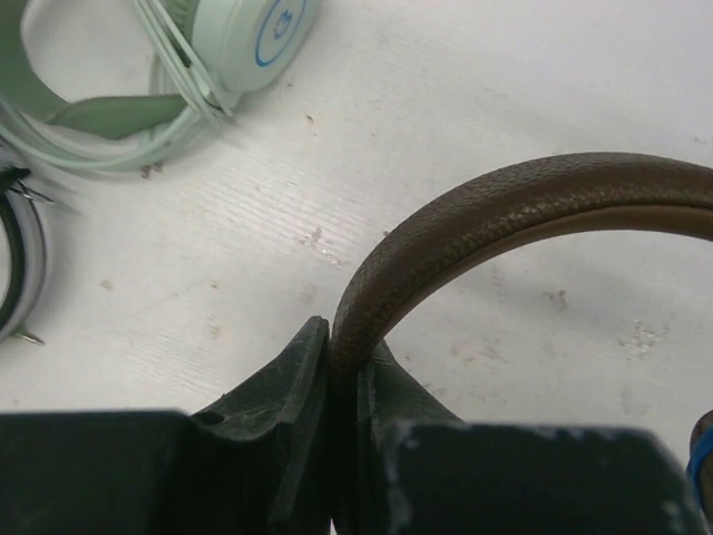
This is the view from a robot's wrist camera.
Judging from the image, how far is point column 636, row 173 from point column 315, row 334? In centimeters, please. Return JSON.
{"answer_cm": 8.0}
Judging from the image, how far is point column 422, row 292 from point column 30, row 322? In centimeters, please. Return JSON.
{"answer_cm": 32.3}
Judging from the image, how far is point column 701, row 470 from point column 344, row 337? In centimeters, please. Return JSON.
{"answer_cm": 12.8}
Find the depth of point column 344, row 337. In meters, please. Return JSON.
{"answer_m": 0.103}
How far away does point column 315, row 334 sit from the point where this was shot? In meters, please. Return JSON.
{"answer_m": 0.123}
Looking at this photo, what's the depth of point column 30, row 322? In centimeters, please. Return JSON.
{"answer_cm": 32.1}
